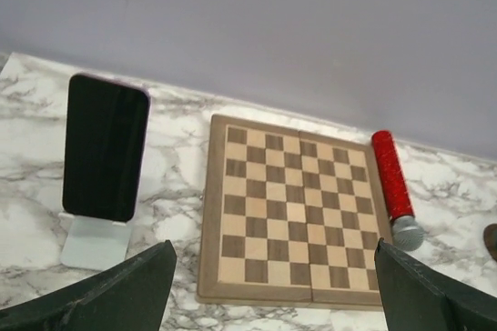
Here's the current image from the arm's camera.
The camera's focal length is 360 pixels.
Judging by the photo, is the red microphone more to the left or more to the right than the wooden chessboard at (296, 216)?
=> right
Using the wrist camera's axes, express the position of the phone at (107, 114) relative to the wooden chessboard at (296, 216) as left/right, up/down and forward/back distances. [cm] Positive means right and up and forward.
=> [-18.5, 10.3, -17.0]
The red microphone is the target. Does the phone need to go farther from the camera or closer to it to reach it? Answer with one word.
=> farther
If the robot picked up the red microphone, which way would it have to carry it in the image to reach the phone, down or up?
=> up
